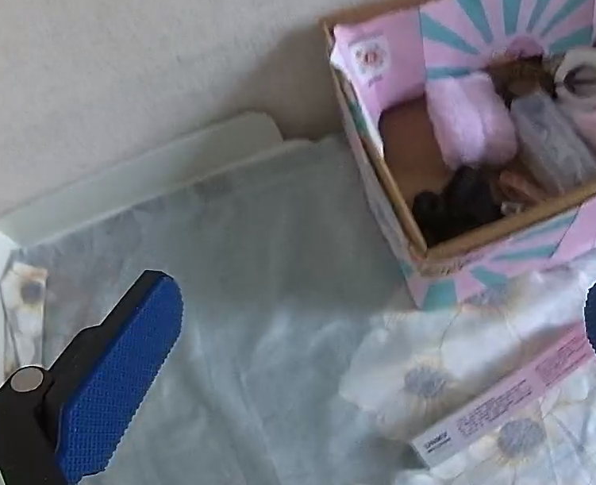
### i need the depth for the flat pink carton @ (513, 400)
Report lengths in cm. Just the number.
27.4

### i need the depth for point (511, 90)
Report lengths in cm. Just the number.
30.9

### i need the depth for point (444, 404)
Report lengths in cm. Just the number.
28.3

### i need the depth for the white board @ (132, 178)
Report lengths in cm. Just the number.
35.0

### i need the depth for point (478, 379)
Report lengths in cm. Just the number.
28.4

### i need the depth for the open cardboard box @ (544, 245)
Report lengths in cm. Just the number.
24.8

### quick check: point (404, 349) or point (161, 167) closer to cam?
point (404, 349)

